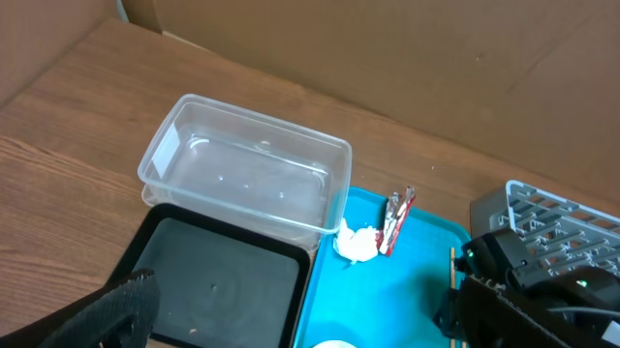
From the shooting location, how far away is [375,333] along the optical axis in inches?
20.23

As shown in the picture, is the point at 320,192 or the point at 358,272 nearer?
the point at 358,272

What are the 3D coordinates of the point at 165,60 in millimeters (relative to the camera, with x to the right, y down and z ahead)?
(-329, -260, 707)

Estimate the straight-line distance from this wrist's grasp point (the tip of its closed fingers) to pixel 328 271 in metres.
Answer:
0.47

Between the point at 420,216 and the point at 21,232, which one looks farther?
the point at 420,216

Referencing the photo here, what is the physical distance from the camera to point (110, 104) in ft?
2.02

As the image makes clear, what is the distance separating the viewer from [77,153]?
21.60 inches

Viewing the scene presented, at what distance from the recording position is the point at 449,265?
0.61m

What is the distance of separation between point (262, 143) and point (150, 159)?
0.677 feet

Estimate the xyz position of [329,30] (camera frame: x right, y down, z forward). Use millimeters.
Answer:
(38, -293, 634)

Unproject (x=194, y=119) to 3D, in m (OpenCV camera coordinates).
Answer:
(-0.215, -0.103, 0.578)

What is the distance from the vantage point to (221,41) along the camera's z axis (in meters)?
0.72

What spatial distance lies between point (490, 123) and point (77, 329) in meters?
0.81

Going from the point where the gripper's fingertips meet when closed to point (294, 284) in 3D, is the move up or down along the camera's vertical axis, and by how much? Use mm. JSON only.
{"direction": "down", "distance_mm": 148}

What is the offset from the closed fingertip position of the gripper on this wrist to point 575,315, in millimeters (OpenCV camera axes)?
(258, 103, 207)

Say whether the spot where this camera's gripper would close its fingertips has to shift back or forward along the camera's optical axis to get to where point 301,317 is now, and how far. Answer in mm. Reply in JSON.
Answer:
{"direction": "forward", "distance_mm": 397}

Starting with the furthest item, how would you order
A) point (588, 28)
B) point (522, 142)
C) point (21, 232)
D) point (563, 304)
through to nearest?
point (522, 142) → point (588, 28) → point (21, 232) → point (563, 304)

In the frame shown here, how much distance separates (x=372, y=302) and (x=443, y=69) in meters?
0.47

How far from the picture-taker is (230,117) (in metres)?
0.57

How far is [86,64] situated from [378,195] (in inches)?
26.07

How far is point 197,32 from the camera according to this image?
723 millimetres

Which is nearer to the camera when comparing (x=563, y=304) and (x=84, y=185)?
(x=563, y=304)

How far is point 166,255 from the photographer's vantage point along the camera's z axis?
496mm

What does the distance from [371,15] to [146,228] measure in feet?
1.79

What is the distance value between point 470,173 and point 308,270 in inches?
18.76

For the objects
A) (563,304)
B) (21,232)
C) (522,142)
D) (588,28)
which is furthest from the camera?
(522,142)

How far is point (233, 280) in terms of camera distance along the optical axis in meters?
0.50
